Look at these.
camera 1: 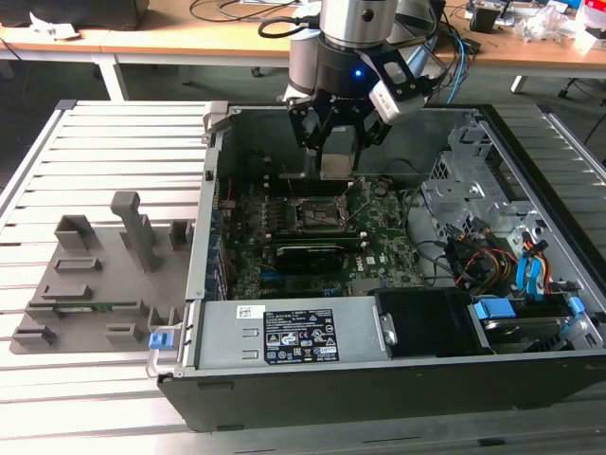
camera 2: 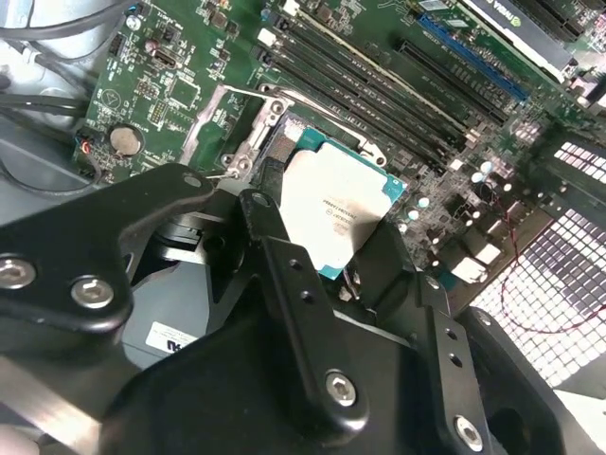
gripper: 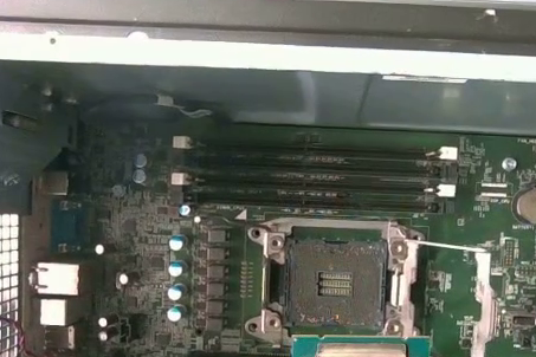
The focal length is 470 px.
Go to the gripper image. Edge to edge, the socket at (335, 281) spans 5.8 centimetres.
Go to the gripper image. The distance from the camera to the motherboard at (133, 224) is 27.7 centimetres.
